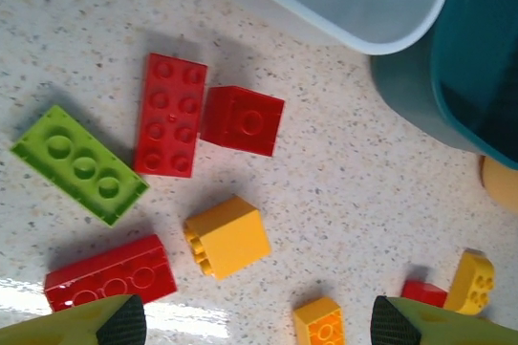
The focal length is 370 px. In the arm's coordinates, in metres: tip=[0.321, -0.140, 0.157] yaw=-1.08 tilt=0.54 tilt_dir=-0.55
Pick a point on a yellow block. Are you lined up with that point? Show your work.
Yellow block: pixel (230, 236)
Spot straight below the gripper: (149, 195)
Offset right in the image ≈ 0.041 m
Offset up in the image ≈ -0.025 m
Image right, in the arm's axes = (cos(yaw), sin(yaw)) = (cos(-1.08), sin(-1.08)) = (0.471, -0.882)
Image up, in the arm's axes = (-sin(yaw), cos(yaw)) = (0.882, 0.471)
Move = offset right * image right + offset up * image up = 0.041 * (0.471, -0.882) + (-0.025) * (0.882, 0.471) = (-0.003, -0.048) m
New position = tip + move = (0.321, -0.140) + (-0.003, -0.048) = (0.318, -0.188) m
Length of the move = sqrt((-0.003)^2 + (-0.048)^2) = 0.048 m
Lined up (within 0.02 m)? 0.048 >= 0.02, so no
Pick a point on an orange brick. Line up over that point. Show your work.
Orange brick: pixel (321, 341)
Spot straight below the gripper: (149, 195)
Offset right in the image ≈ 0.117 m
Offset up in the image ≈ -0.126 m
Image right, in the arm's axes = (cos(yaw), sin(yaw)) = (cos(-1.08), sin(-1.08)) = (0.471, -0.882)
Image up, in the arm's axes = (-sin(yaw), cos(yaw)) = (0.882, 0.471)
Move = offset right * image right + offset up * image up = 0.117 * (0.471, -0.882) + (-0.126) * (0.882, 0.471) = (-0.056, -0.163) m
New position = tip + move = (0.321, -0.140) + (-0.056, -0.163) = (0.265, -0.303) m
Length of the move = sqrt((-0.056)^2 + (-0.163)^2) = 0.172 m
Already lined up (within 0.02 m)? 0.172 >= 0.02, so no
